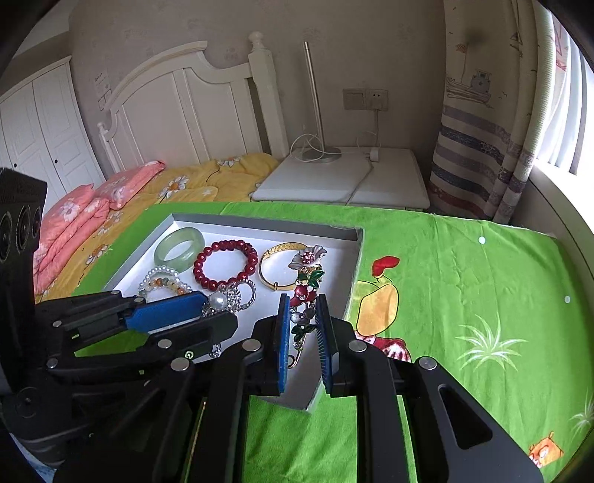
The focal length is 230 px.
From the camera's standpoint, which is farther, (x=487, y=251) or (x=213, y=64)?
(x=213, y=64)

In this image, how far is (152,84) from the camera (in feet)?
2.715

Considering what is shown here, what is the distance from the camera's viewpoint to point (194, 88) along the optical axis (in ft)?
2.702

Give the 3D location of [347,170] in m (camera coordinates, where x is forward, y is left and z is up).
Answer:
(0.710, -0.160, 0.246)

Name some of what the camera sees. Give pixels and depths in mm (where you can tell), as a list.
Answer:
- gold bangle [277,268]
- green sheet [464,297]: 172 mm

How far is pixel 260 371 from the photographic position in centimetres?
6.9

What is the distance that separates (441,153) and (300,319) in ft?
2.109

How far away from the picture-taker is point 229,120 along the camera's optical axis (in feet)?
2.996

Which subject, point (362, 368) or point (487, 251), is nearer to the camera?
point (362, 368)

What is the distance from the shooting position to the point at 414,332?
6.42 inches

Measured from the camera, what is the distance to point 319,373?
152 mm

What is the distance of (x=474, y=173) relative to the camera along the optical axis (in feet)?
1.516

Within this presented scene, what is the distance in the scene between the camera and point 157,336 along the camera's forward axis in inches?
3.55

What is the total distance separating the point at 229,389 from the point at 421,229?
0.853 feet

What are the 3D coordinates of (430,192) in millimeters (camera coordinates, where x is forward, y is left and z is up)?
(610, -405, 165)

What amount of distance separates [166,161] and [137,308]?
4.642 feet

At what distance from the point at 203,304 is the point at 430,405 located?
0.142m

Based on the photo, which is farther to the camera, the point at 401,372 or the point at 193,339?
the point at 193,339
